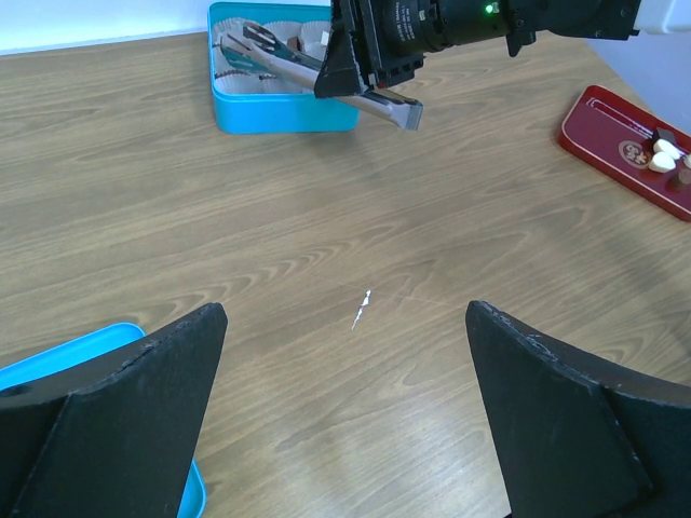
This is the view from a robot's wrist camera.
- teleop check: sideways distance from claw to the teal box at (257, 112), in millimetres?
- Left 106 millimetres.
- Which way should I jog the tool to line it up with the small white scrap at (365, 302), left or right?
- Right.
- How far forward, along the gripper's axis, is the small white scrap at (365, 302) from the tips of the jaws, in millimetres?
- 173 millimetres.
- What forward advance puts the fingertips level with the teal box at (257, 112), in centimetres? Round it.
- 38 centimetres.
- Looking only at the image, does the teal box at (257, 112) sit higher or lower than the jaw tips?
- Higher.
